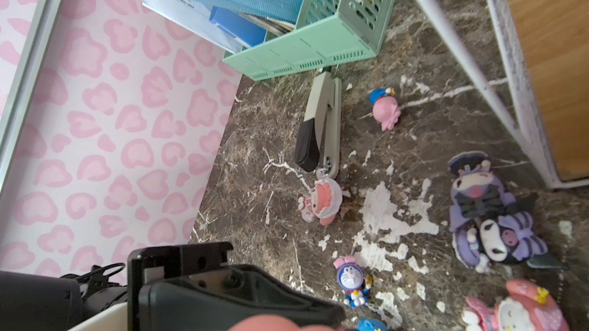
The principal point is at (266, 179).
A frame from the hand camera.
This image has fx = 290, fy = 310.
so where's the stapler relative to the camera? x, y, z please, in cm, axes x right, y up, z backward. (7.5, 7.0, -40.7)
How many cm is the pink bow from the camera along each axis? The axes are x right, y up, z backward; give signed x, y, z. (8.9, -8.9, -33.7)
